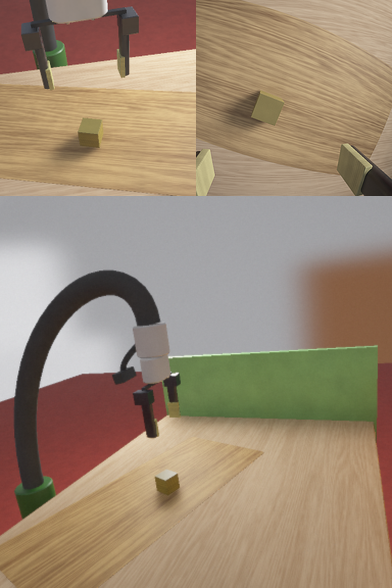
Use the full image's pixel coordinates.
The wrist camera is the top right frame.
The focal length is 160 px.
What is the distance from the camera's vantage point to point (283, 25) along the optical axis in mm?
252

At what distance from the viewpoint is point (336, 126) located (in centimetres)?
30.2

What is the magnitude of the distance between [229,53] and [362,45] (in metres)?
0.25

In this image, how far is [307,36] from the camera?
26.3 centimetres

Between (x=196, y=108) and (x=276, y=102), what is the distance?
0.482 feet

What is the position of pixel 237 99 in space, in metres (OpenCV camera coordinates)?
(-0.095, 0.002, 0.257)

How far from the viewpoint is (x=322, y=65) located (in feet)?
0.91

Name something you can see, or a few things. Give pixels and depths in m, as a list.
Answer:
- cube (267, 107): 0.231 m

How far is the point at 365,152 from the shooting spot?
0.33 metres

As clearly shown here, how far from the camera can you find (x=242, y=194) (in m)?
0.29

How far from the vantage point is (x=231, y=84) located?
251mm

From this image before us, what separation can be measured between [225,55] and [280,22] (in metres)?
0.11

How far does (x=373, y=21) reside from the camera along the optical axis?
285 mm

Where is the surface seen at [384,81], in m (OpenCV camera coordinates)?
(0.199, -0.035, 0.310)

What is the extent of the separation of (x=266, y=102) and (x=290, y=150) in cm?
11.6
